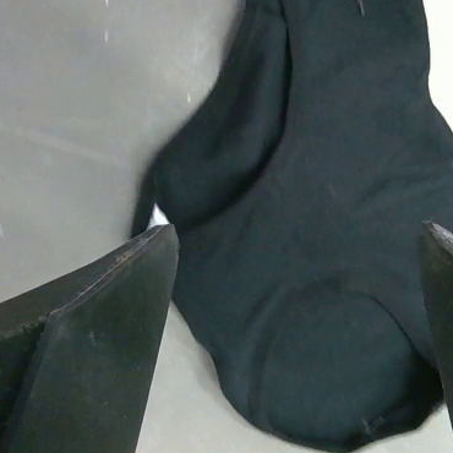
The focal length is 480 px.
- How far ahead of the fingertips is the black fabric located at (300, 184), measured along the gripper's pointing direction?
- About 8.4 cm
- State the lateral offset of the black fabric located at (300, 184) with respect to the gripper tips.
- 0.3 cm to the right
